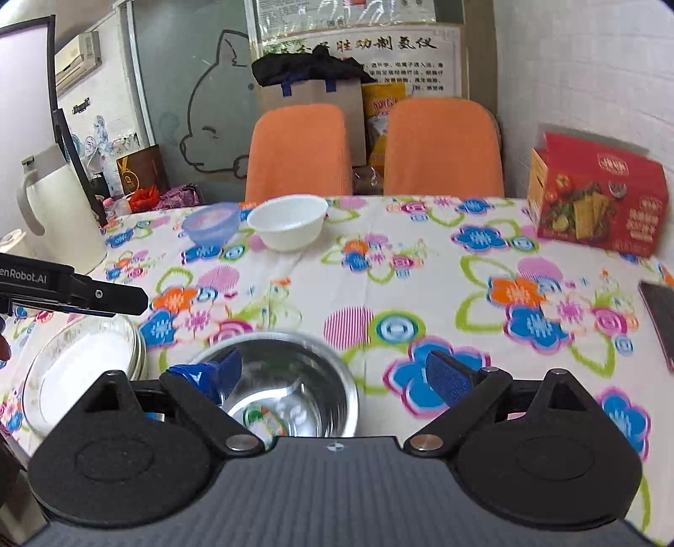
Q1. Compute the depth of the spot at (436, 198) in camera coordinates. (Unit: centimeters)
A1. 54.5 cm

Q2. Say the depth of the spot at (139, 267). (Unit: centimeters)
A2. 46.4 cm

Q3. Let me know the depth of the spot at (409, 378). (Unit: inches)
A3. 10.0 in

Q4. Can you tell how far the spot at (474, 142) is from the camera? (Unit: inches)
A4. 33.5 in

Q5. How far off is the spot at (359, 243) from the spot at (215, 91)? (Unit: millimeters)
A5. 1475 mm

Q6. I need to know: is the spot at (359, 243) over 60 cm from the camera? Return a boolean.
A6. False

